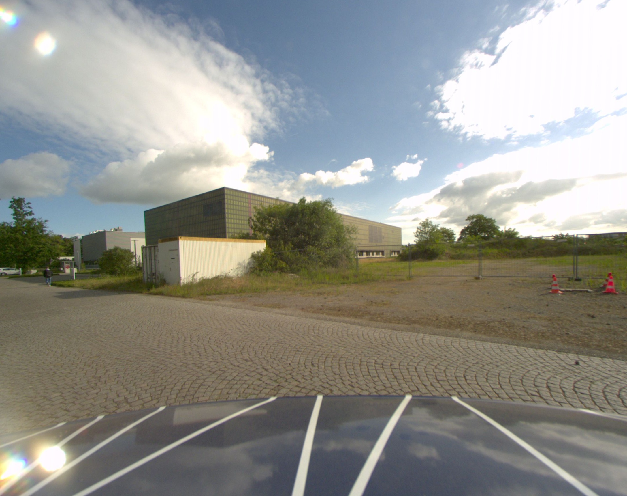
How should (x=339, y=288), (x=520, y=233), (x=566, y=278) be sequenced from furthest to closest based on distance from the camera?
(x=520, y=233)
(x=566, y=278)
(x=339, y=288)

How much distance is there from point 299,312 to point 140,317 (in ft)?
16.0

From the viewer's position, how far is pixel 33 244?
46783 mm

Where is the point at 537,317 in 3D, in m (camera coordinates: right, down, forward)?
(5.51, 1.70, 6.21)

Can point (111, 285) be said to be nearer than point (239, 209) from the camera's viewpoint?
Yes

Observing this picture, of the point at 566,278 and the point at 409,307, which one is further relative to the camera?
the point at 566,278

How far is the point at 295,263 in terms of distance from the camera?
19.5m

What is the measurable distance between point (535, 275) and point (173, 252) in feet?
68.7

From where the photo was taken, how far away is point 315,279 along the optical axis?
46.5 ft

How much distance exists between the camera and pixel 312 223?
2175cm

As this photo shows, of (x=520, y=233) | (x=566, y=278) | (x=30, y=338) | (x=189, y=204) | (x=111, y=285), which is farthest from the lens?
(x=520, y=233)

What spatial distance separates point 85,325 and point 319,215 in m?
17.2

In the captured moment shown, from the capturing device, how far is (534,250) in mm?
52764

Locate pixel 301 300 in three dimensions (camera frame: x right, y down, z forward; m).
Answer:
(-0.44, 1.96, 9.62)

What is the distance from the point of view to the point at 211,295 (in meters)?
11.5

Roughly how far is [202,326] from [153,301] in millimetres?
6052

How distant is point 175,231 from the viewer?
40.3 meters

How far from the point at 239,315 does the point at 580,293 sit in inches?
447

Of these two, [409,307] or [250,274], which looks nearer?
[409,307]

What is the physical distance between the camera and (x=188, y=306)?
9528 millimetres

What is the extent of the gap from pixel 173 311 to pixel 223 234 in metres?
25.6

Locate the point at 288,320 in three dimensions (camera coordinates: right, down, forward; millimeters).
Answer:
(-653, 1904, 6852)

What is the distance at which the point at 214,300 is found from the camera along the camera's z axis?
10.6 m
